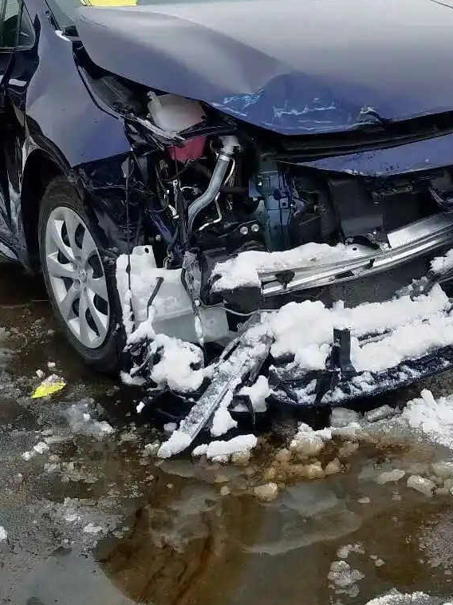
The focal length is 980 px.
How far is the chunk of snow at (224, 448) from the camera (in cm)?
293.8
